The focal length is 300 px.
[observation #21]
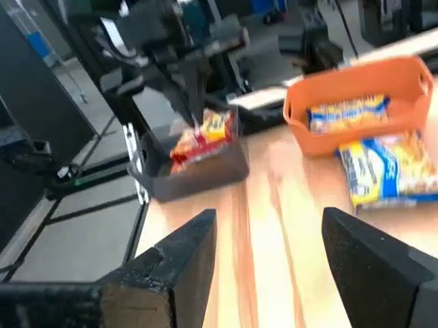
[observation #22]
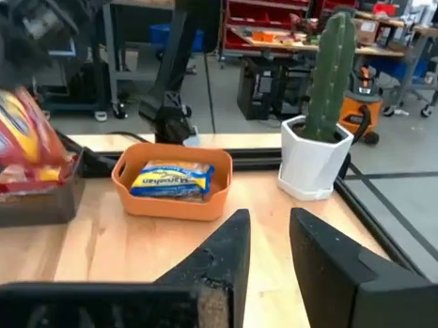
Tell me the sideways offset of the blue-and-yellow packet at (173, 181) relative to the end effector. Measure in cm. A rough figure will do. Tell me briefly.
12 centimeters to the left or so.
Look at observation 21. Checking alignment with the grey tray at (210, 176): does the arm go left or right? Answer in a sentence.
I'm going with left.
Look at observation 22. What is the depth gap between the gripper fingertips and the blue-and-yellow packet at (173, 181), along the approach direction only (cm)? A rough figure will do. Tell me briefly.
38 centimeters forward.
